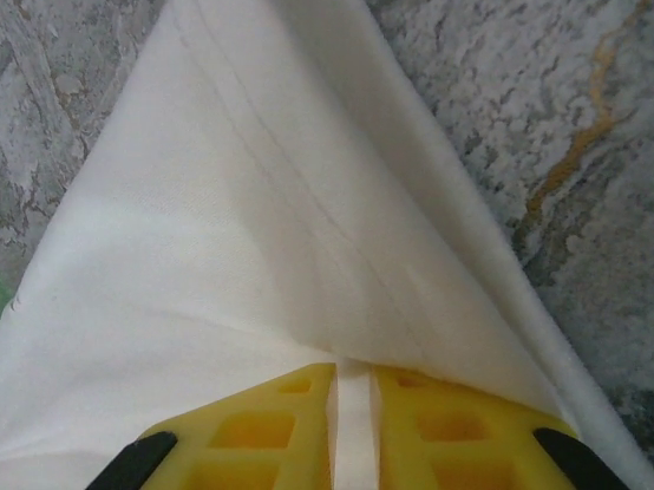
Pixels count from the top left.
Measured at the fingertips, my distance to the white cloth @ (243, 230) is 4.0 cm.
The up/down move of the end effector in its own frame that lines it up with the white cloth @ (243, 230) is 2.4 cm up.
